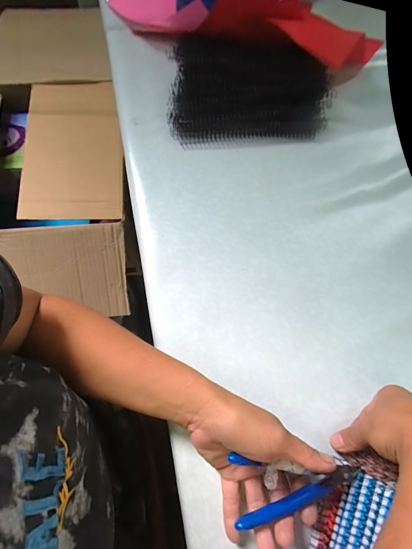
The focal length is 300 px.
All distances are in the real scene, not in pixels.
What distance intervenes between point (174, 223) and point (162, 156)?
108 millimetres

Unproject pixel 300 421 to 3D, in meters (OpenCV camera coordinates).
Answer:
(0.099, 0.154, 0.311)

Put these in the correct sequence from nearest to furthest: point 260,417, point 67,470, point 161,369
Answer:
point 67,470 → point 260,417 → point 161,369

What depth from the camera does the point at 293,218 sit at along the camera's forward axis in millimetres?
394

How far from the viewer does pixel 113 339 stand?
29.0 cm

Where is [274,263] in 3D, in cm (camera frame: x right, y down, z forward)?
(8.5, -1.4, 37.1)

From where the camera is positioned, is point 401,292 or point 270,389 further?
point 401,292

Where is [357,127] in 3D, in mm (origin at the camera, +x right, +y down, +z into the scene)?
(225, -219, 443)

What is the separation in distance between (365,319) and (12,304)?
1.181 ft

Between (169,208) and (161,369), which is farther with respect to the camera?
(169,208)

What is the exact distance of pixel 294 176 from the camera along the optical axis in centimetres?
41.4

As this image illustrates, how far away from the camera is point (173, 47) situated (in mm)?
470

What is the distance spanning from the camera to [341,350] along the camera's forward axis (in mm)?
337

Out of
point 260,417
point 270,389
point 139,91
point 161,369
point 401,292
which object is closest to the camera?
point 260,417

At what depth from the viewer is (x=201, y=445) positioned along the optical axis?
25.6cm

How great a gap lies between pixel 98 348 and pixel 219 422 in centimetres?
12.9

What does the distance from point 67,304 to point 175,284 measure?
11.9 cm

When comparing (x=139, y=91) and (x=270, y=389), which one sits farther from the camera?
(x=139, y=91)

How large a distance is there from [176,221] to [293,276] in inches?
6.41

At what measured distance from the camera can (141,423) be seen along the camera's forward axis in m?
0.396

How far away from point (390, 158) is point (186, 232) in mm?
326

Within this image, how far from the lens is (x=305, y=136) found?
430 millimetres

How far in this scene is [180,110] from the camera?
42.9cm
